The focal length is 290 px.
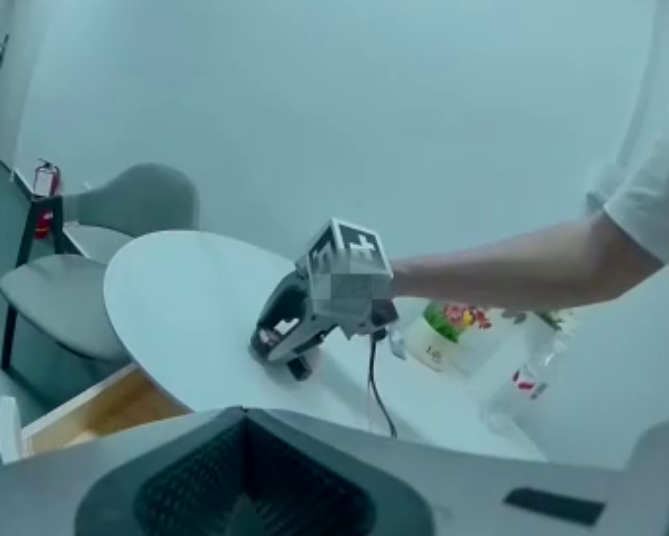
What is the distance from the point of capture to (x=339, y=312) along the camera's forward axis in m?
0.325

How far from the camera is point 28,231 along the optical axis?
52.5 cm

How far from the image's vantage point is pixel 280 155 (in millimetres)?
828

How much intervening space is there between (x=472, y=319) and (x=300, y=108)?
0.701m

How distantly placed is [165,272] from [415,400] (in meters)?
0.508

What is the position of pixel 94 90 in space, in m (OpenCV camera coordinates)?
(-1.106, -0.901, 0.981)

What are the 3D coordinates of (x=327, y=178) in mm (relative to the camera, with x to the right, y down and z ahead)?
(-12, -245, 810)

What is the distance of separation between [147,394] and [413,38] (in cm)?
104.8

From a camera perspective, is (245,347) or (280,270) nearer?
(245,347)

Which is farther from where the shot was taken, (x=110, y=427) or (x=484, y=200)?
(x=484, y=200)

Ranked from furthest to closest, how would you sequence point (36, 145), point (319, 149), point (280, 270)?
point (36, 145) → point (319, 149) → point (280, 270)

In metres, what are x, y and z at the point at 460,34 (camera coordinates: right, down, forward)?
(0.364, -0.583, 0.659)

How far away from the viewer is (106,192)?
0.734m

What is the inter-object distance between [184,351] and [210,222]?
0.693m

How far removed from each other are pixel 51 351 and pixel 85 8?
1892mm

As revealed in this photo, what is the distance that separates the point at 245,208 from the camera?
0.883m

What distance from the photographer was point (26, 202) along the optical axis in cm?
130.5

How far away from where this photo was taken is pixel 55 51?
1.021 meters

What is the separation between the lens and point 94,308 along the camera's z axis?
617mm

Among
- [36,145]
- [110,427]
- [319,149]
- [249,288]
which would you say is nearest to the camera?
[110,427]

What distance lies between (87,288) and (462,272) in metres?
0.902

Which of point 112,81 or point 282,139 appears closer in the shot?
point 282,139

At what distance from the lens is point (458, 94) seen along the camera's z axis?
0.694 metres
